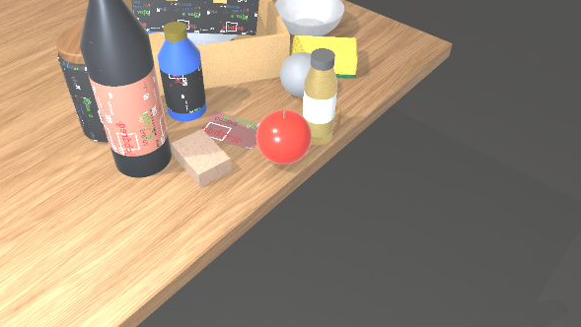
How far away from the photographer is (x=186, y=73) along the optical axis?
70.7 centimetres

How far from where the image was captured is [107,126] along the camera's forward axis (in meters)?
0.63

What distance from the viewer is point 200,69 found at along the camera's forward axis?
28.66 inches

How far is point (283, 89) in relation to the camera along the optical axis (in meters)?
0.82

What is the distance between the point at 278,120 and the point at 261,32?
31.5 cm

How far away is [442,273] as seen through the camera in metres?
1.54

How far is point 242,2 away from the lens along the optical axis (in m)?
0.78

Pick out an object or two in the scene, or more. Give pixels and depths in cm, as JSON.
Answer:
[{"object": "box", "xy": [201, 157], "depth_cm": 68.0}, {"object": "bottle", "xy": [321, 96], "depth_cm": 67.4}, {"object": "bowl", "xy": [310, 12], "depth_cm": 96.3}]

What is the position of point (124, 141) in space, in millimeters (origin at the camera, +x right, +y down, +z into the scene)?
(-203, -27, 639)

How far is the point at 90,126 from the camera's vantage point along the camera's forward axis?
706 mm

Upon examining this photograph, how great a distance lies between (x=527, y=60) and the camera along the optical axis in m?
2.28

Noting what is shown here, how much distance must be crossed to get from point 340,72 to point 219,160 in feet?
0.89

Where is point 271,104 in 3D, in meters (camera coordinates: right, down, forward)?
(-0.029, -0.089, 0.795)

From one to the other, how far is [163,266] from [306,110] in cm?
27.1

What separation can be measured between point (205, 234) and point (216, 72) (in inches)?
11.33
